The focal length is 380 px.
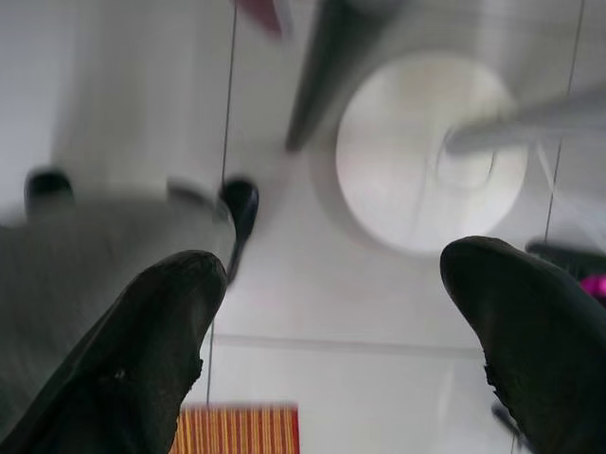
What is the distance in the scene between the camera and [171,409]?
7.5cm

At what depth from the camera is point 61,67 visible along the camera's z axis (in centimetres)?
58.6

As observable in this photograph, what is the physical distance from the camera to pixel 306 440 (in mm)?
682

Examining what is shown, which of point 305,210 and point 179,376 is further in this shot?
point 305,210

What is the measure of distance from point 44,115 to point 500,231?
0.74m

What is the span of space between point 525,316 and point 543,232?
0.66m

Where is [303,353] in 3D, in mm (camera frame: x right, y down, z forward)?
(1, 232, 676)

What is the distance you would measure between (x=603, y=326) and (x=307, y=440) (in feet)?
2.38

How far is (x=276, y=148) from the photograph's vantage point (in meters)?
0.62

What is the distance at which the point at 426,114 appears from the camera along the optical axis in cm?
58.6

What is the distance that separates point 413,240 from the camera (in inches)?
23.77

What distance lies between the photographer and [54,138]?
1.942ft

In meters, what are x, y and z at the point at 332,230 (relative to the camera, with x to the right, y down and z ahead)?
(0.050, 0.014, 0.641)

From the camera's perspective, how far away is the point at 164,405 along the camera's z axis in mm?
72

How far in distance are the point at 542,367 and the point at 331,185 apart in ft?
1.87

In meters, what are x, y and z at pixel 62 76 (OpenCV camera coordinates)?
(-0.370, -0.224, 0.587)

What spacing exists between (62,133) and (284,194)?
1.173ft

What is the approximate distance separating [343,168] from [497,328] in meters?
0.52

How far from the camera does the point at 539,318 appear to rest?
69mm

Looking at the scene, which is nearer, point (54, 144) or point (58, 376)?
point (58, 376)

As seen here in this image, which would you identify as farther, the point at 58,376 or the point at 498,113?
the point at 498,113
